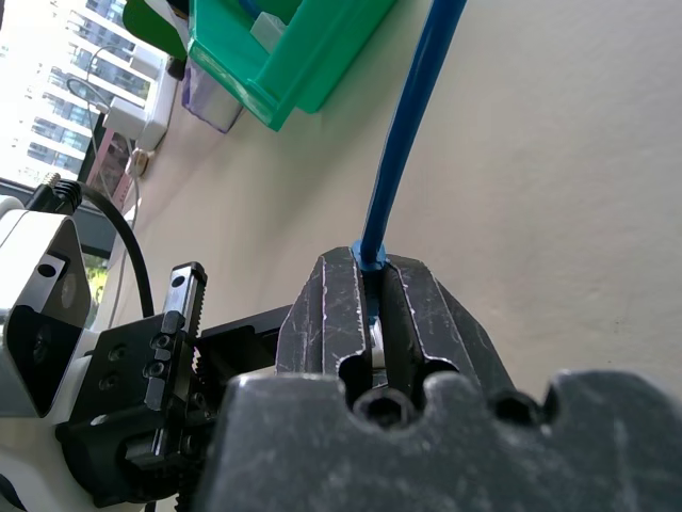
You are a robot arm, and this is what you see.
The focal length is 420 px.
**What's the front-to-back distance from pixel (142, 402) to pixel (334, 127), relative to the camera in centimeters? No need to be exact. Number only.**
13

**Looking at this photo, what's the depth of pixel (352, 127) in centimeters? No need to be exact. Number only.**
22

**Does pixel (661, 24) appear deeper in the image than pixel (403, 122)? True or false?**
true

**Using depth, how far is pixel (334, 127) from pixel (352, 127) in centimeters? No need to be exact. Number only.**
2

**need distance pixel (518, 346) to pixel (403, 122)
Give it in centimeters. No need to be exact. Number only.**
8

**Please report the distance between the lens and pixel (518, 346). Give it in centimeters. No need to be exact. Number only.**
12

